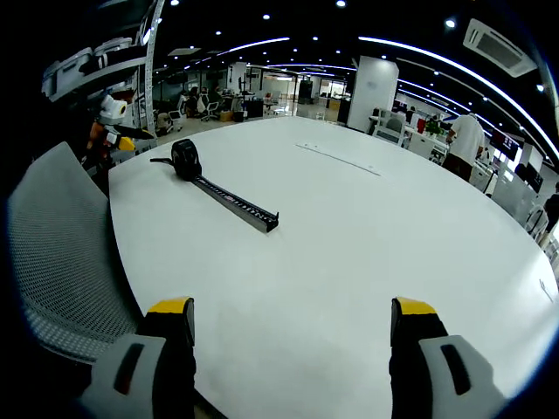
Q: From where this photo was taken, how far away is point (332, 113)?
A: 209.4 inches.
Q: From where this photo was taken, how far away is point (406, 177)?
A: 20.5 inches.
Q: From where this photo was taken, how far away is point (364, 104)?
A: 167.4 inches.
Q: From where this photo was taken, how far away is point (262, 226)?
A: 10.9 inches.
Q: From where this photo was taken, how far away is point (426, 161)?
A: 30.8 inches.
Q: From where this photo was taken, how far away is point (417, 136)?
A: 86.9 inches.
